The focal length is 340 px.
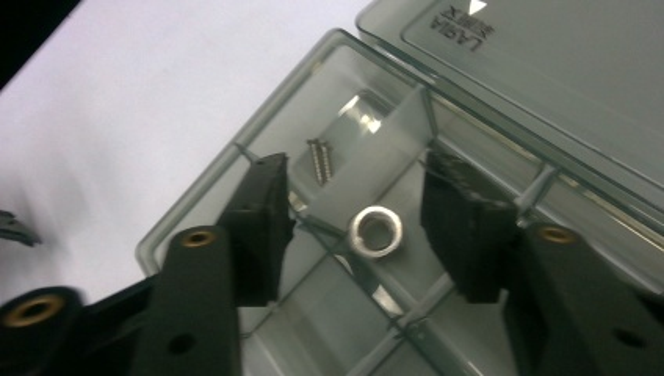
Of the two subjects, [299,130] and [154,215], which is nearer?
[299,130]

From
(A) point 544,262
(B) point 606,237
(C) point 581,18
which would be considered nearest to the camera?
(A) point 544,262

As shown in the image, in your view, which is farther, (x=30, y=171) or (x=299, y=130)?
(x=30, y=171)

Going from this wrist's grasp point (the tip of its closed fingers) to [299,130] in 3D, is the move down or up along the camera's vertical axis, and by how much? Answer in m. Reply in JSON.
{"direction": "up", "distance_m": 0.034}

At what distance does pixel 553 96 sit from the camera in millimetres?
133

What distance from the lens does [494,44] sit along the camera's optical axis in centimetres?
13.8

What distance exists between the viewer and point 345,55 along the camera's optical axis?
15.1 centimetres

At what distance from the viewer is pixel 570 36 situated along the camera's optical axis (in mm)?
137

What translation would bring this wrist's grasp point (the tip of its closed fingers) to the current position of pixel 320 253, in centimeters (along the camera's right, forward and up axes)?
(-1.4, 3.9, -2.2)

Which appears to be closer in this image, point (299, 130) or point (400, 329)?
point (400, 329)

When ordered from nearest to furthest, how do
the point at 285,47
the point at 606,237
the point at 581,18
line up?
1. the point at 606,237
2. the point at 581,18
3. the point at 285,47

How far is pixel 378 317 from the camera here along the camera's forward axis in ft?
0.46

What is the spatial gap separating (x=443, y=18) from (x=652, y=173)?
9.8 centimetres

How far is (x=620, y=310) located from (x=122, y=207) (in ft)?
0.81

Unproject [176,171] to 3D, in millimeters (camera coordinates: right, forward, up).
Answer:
(-96, 210, 10)

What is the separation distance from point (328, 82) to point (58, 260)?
220mm

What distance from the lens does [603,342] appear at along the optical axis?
0.05 m

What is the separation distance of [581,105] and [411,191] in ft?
0.24

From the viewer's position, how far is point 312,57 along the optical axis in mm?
143

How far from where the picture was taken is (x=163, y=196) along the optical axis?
20.8 centimetres

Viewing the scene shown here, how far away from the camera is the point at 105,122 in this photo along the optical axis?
0.26m

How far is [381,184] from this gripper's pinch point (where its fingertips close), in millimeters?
37

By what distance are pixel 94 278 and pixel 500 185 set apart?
235 millimetres

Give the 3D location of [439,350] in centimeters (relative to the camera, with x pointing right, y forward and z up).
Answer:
(4.0, 12.7, -6.1)

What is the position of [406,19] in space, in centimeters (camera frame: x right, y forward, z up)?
(3.4, 15.4, 7.6)

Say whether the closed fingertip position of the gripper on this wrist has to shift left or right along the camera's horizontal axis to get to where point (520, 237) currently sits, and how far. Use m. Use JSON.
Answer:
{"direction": "right", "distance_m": 0.031}

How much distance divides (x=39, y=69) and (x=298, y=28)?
0.938ft
